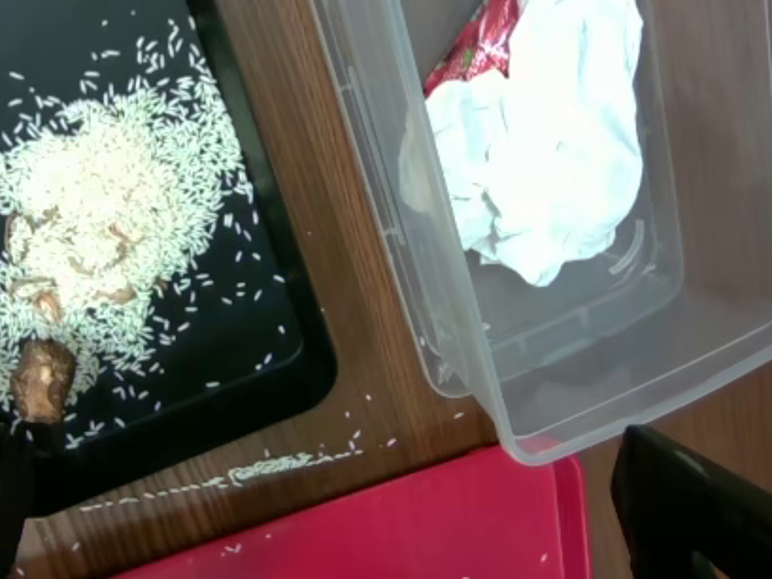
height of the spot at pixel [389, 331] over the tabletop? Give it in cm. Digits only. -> 0.0
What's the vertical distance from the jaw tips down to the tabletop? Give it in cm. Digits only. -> 24.5
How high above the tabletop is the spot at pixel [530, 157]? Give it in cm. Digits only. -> 3.4
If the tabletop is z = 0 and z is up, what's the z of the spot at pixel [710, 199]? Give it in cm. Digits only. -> 4.0
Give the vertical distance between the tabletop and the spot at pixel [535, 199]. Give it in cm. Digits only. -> 3.5
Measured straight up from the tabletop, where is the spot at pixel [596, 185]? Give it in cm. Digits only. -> 4.2
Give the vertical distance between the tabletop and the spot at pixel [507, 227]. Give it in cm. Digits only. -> 2.8
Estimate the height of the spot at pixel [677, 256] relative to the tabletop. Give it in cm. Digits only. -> 1.5
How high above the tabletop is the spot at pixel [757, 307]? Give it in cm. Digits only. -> 8.1
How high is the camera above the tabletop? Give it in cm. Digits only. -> 32.7
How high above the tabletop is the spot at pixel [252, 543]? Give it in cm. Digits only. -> 0.0
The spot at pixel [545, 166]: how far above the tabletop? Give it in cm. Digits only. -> 3.6
